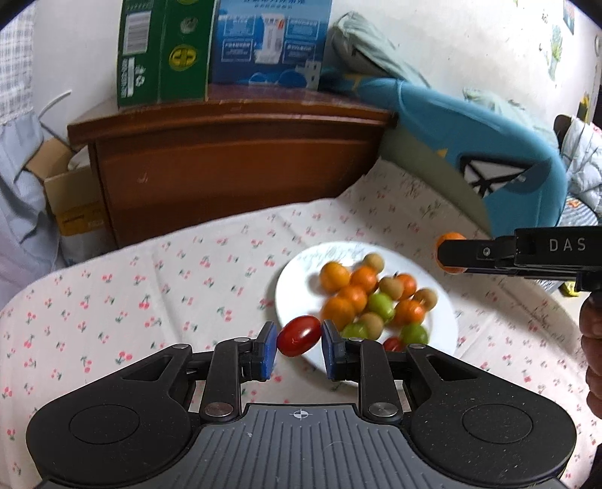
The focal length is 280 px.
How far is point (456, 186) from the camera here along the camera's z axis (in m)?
0.347

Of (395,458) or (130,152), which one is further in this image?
(130,152)

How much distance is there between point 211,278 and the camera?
0.304m

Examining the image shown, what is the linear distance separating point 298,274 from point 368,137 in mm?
285

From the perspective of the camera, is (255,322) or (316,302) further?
(316,302)

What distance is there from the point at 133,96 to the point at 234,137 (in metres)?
0.152

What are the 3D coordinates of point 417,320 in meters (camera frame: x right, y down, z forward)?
(0.116, 0.061, 0.262)

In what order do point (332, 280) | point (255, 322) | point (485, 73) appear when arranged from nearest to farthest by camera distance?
point (255, 322), point (332, 280), point (485, 73)

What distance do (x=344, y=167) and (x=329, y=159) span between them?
3.6 cm

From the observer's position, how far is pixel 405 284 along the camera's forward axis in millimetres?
300

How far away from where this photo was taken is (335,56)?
0.518 m

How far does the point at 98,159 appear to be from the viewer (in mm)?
280

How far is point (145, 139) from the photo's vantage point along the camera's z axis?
0.296 metres

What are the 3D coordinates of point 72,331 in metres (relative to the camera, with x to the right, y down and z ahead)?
(-0.238, 0.074, 0.213)

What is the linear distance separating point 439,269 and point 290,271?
0.220 metres

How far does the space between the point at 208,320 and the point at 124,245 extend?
23.2cm

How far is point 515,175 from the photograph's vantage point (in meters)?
0.261

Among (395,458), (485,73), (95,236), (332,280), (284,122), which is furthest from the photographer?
(485,73)

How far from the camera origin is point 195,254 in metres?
0.327

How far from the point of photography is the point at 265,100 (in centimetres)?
32.2

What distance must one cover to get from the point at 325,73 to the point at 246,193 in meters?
0.428

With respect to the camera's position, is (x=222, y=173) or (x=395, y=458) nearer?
(x=395, y=458)

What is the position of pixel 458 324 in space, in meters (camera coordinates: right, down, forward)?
(0.189, 0.078, 0.295)
